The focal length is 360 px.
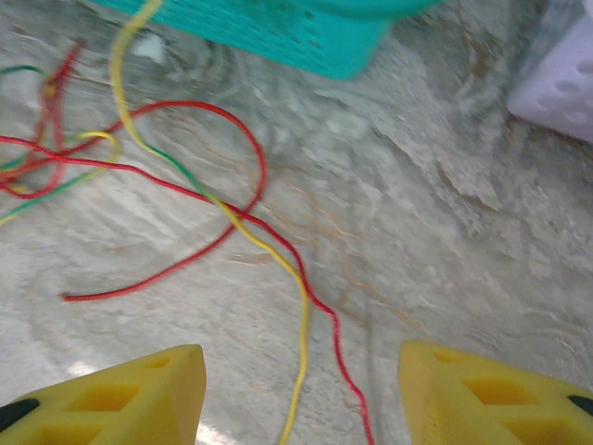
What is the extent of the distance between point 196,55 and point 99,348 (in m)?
0.180

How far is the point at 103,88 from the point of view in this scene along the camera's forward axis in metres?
0.224

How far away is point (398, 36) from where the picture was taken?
0.699 feet

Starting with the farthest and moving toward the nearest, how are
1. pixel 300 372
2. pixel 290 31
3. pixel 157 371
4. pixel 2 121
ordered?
pixel 2 121
pixel 300 372
pixel 290 31
pixel 157 371

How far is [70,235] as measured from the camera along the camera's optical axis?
0.209m

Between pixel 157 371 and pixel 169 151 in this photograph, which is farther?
pixel 169 151

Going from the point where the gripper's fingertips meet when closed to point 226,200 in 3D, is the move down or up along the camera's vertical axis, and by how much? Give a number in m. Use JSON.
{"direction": "up", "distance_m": 0.048}

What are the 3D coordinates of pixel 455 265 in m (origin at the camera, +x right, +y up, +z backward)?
(0.082, -0.022, -0.187)

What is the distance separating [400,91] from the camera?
207mm

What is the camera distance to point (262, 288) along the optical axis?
0.635ft

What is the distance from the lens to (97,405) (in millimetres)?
72

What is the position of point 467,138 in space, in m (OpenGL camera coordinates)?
(0.094, 0.047, -0.198)

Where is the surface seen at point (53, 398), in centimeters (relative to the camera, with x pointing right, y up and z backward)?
(-4.5, -3.2, -6.6)

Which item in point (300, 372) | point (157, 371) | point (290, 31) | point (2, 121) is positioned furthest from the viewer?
point (2, 121)

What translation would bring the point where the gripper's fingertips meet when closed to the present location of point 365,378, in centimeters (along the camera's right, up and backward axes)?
(3.3, -4.3, -8.8)

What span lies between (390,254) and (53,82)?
233 millimetres

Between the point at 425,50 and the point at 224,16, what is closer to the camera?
the point at 224,16

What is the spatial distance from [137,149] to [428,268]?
179 millimetres

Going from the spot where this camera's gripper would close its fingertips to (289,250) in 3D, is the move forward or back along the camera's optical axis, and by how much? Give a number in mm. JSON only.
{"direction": "forward", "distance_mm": 103}

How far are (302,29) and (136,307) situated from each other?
163 mm

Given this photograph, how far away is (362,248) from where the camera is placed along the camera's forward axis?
0.193 meters

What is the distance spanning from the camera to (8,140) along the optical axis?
0.715 ft

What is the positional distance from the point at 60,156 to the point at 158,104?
0.066 metres

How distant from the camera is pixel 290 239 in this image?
197mm

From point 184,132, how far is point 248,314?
113mm

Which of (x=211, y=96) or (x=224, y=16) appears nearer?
(x=224, y=16)

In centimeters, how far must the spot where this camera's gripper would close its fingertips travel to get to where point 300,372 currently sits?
9.9
